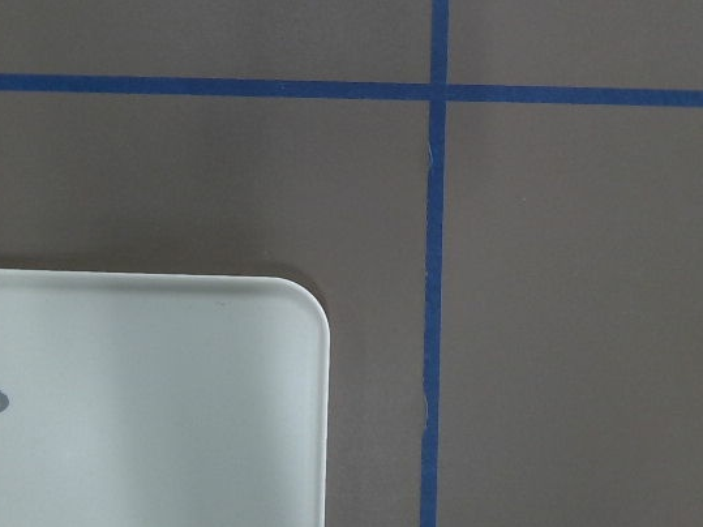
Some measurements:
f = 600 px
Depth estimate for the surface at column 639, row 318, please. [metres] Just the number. 0.37
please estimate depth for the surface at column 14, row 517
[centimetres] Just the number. 36
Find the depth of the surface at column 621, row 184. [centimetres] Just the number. 36
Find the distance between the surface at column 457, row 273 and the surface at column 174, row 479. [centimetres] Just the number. 21
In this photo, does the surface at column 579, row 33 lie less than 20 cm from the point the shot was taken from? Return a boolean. false
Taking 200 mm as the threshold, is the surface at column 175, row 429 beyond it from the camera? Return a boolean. true
